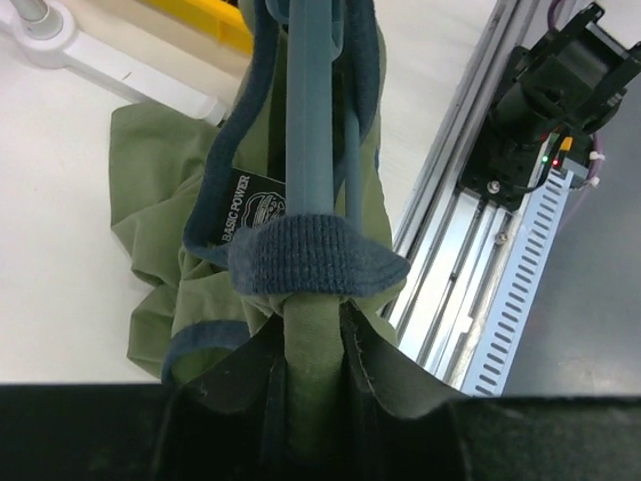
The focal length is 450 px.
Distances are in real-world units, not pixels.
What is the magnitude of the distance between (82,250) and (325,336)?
0.364 meters

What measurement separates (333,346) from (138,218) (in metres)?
0.316

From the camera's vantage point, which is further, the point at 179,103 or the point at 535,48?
the point at 179,103

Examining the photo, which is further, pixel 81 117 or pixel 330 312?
pixel 81 117

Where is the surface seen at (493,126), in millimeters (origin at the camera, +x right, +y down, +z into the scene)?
(184, -122, 479)

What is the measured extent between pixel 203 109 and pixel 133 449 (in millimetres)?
425

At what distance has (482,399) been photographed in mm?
33

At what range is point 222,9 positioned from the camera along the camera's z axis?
0.408 metres

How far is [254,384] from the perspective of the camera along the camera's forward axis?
0.079 meters

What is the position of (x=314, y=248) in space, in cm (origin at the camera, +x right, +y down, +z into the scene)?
(-0.1, 0.2, 9.7)

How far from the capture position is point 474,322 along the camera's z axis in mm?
432

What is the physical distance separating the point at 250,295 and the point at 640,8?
0.392 meters

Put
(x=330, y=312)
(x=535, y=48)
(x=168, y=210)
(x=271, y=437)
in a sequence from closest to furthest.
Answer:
(x=271, y=437) → (x=330, y=312) → (x=168, y=210) → (x=535, y=48)

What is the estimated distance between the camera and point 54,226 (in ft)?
1.286

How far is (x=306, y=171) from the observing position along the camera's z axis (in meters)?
0.103

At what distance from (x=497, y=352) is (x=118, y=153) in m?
0.404

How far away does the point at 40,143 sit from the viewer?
0.409 metres

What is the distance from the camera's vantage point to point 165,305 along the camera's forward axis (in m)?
0.358

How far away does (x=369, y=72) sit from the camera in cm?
14.1

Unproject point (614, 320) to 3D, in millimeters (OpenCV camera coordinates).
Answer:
(303, 83, 457)

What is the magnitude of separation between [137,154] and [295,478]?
0.379m

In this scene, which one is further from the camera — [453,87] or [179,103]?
[453,87]

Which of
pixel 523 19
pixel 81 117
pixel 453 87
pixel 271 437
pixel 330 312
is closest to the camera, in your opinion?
pixel 271 437
